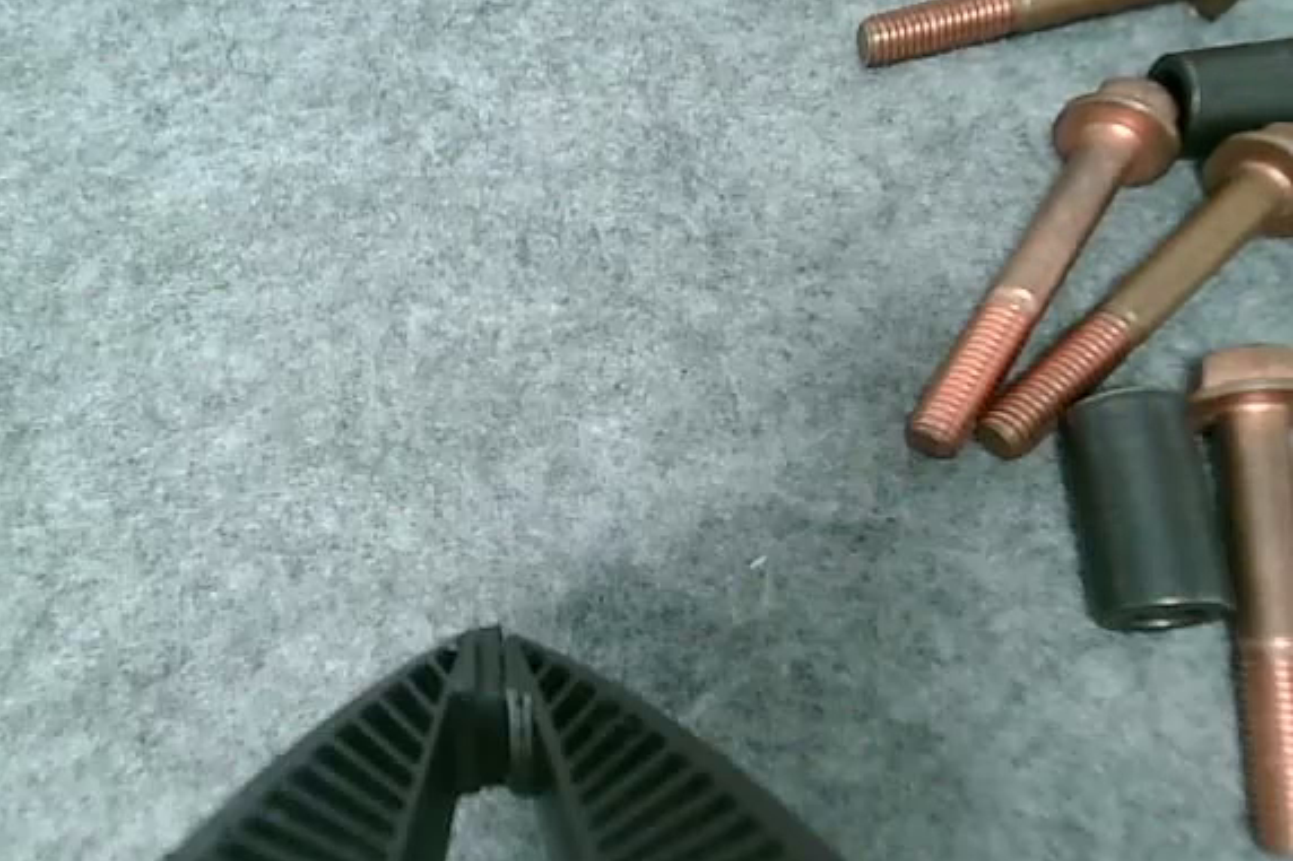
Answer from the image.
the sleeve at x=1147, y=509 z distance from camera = 15 cm.
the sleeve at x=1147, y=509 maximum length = 4 cm.
